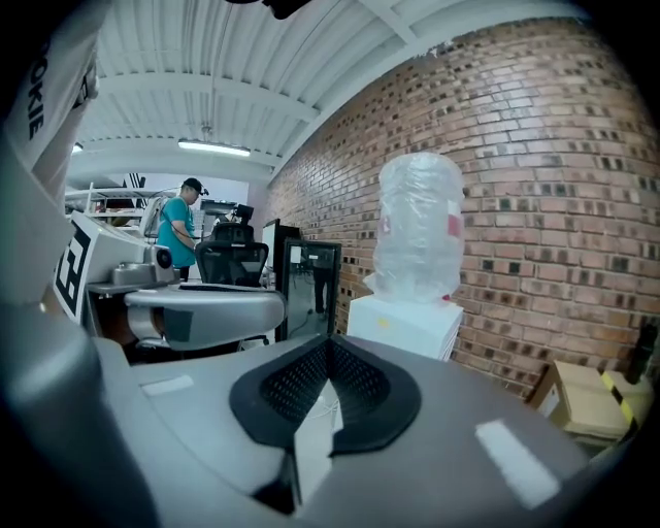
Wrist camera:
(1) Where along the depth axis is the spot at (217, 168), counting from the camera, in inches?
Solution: 95.4 in
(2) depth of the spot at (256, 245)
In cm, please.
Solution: 102.6 cm
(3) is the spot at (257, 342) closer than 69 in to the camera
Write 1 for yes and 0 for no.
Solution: 1
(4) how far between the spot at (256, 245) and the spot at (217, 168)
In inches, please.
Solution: 111.0 in
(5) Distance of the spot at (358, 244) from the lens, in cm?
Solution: 103.1 cm
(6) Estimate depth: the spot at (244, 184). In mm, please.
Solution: 3199 mm
